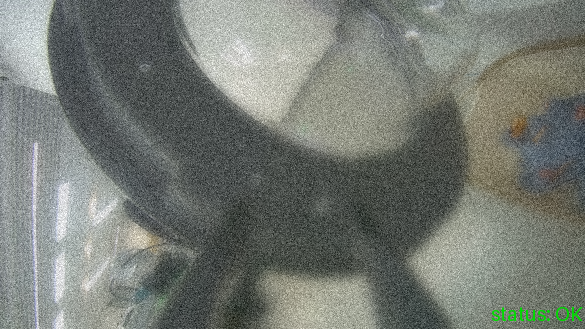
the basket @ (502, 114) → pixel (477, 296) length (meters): 0.34
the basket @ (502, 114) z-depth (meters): 0.39
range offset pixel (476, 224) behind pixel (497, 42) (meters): 0.07
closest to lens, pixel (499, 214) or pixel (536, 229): pixel (536, 229)
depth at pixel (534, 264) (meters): 0.35
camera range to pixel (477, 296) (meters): 0.41
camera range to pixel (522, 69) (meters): 0.36
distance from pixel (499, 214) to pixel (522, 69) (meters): 0.26
